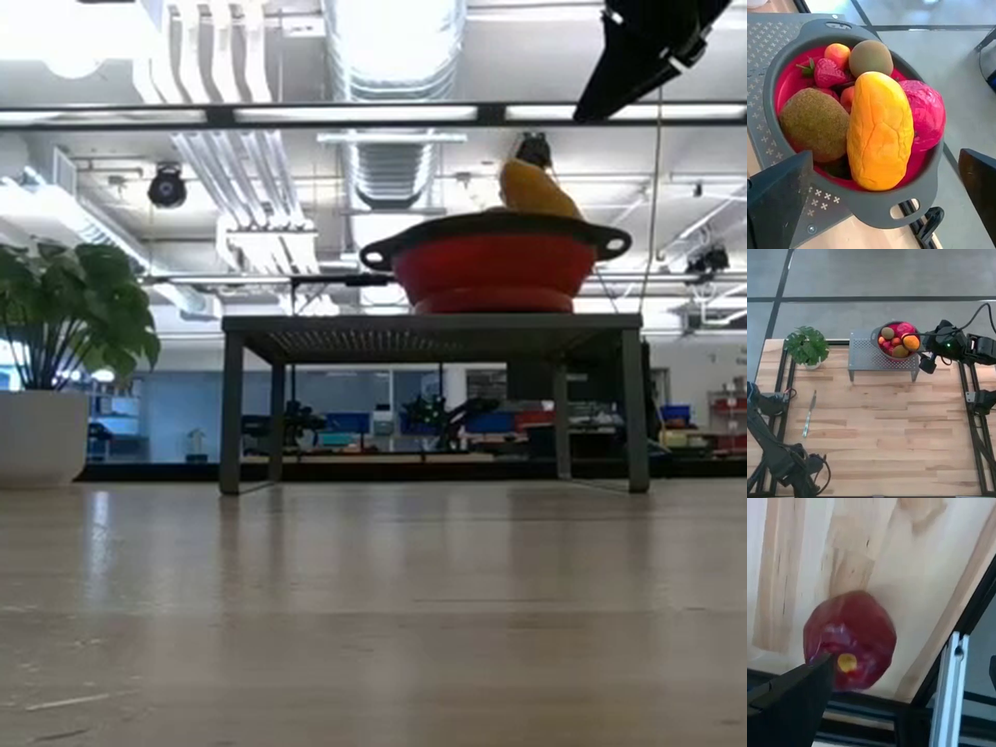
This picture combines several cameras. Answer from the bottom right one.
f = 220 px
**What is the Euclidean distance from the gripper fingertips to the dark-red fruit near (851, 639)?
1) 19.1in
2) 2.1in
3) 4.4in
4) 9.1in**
2

